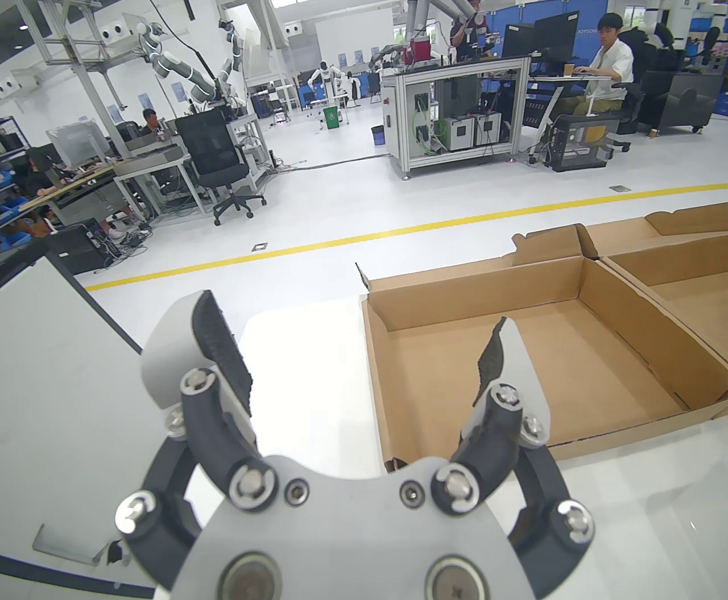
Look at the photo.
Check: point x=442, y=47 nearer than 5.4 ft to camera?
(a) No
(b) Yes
(a)
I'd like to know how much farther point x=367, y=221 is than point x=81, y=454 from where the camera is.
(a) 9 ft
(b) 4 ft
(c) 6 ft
(c)
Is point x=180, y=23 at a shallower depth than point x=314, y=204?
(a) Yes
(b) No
(b)
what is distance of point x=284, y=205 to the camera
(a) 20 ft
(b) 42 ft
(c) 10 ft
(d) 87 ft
(c)
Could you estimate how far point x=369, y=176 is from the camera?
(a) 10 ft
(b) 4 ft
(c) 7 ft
(a)
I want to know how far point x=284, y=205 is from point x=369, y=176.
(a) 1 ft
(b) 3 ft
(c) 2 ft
(b)
